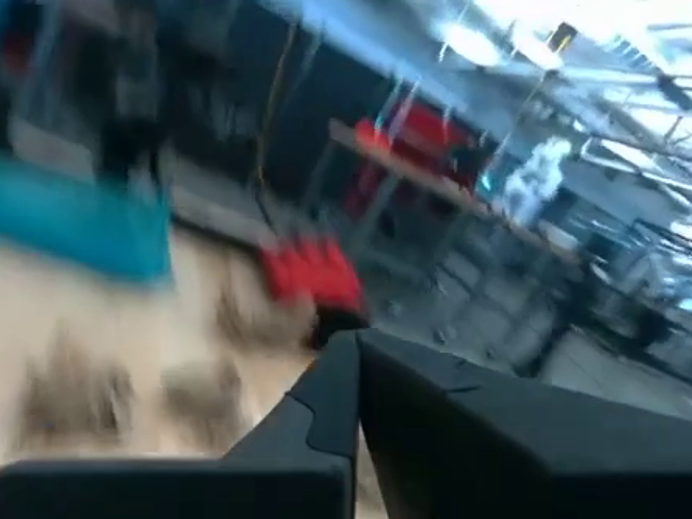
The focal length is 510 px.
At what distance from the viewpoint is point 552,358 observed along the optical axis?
4287 mm

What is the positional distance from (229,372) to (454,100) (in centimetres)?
355.0

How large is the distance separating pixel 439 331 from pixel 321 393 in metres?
3.968

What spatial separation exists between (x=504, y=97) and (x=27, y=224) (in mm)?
3711

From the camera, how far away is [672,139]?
386.4 cm

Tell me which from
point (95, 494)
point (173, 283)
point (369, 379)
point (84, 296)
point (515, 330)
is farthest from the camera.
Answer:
point (515, 330)

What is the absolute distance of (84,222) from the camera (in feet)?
1.655

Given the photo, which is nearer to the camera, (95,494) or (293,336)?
(95,494)

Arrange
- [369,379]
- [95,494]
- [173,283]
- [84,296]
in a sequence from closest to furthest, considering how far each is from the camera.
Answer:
1. [95,494]
2. [369,379]
3. [84,296]
4. [173,283]

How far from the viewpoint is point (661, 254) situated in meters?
4.115

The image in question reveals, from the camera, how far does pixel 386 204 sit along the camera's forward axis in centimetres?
389.7

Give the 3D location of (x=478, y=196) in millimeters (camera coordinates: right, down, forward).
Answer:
(982, -472, 3881)

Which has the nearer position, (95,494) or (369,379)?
(95,494)

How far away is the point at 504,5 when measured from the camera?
3465 mm

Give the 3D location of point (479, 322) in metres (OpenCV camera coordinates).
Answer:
(1.071, 0.512, 4.176)

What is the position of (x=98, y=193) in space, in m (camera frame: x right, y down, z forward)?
(-0.304, -0.081, 0.593)

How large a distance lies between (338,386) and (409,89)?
375.6 centimetres

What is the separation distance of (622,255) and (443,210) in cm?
146.2

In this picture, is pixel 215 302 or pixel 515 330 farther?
pixel 515 330

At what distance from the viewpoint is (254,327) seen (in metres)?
0.560

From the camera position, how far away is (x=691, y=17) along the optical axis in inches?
140.58

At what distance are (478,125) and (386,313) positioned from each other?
59.65 inches

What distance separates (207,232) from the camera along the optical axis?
75.3 cm
